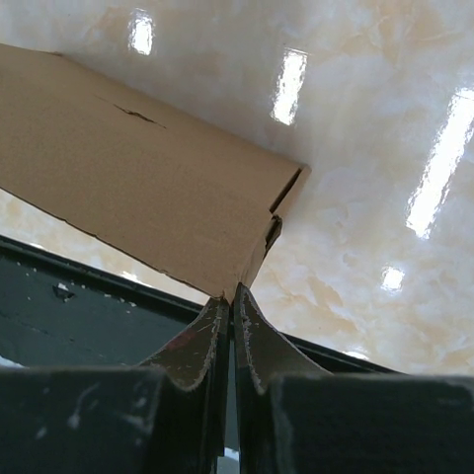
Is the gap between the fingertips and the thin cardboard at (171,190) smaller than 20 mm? No.
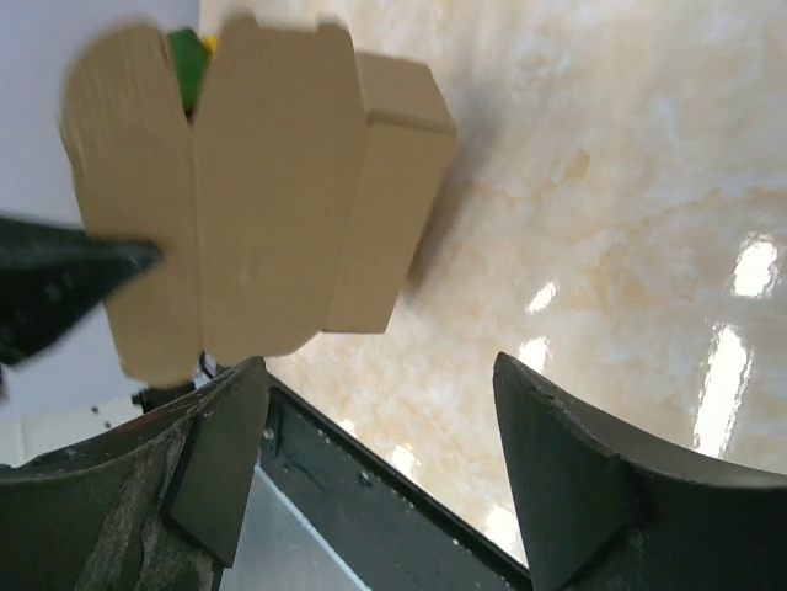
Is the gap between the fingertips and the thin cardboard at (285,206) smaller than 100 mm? No.
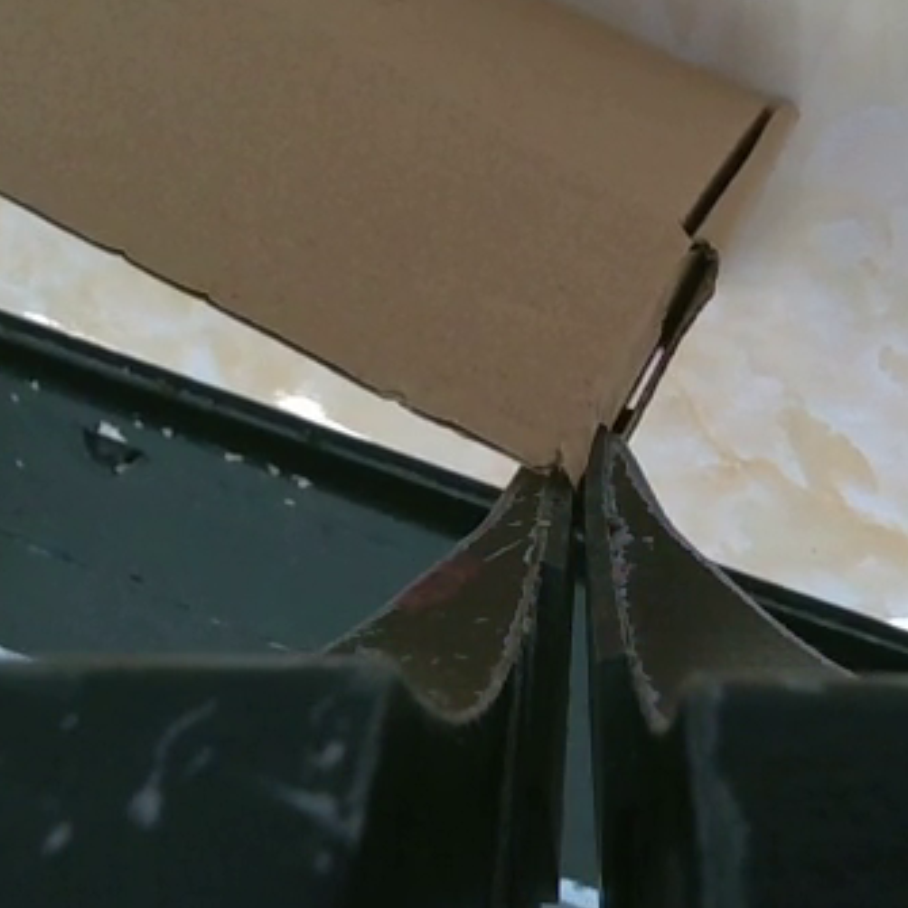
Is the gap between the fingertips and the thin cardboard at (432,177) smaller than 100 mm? Yes.
